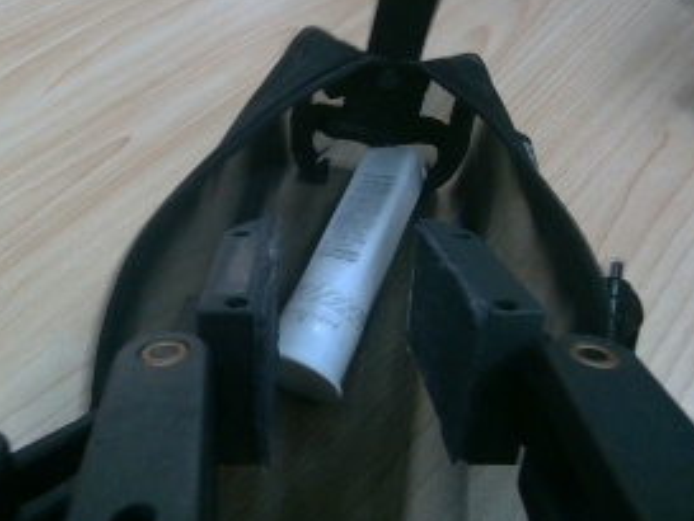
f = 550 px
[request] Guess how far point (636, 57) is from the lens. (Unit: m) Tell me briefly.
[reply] Looks like 0.269 meters.
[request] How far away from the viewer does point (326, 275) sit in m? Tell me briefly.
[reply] Approximately 0.168 meters.
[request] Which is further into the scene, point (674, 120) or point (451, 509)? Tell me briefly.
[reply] Point (674, 120), I'd say.
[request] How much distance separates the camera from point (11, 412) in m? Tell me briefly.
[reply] 0.157 meters or so.
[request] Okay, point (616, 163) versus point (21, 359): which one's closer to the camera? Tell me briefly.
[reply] Point (21, 359).
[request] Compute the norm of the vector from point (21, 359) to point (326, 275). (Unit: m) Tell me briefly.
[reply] Best guess: 0.100 meters.
